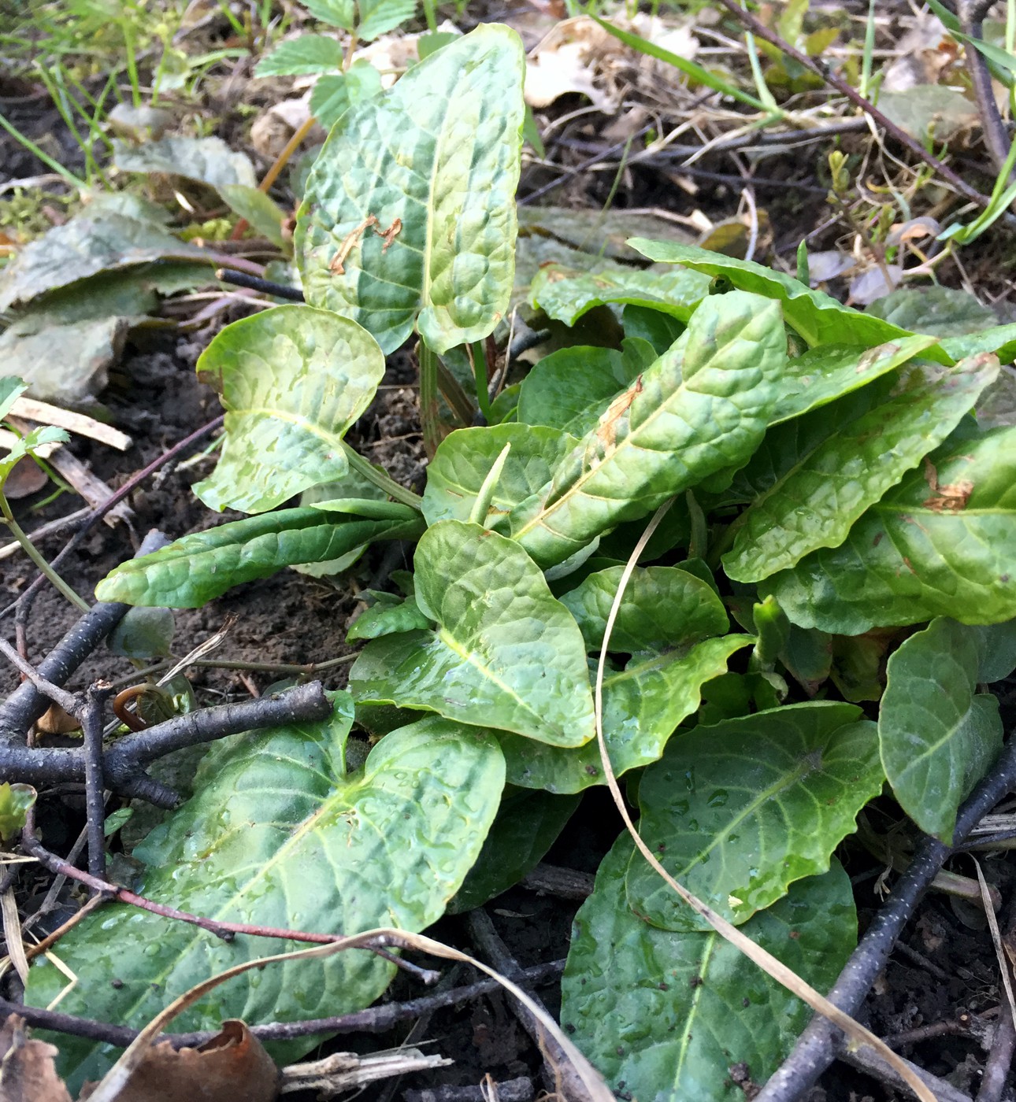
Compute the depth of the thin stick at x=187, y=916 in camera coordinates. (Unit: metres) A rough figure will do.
0.34m
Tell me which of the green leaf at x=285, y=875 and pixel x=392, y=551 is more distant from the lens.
Pixel x=392, y=551
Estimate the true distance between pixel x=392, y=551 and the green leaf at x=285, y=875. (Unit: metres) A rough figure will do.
0.15m
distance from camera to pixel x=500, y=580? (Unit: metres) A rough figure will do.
0.36m
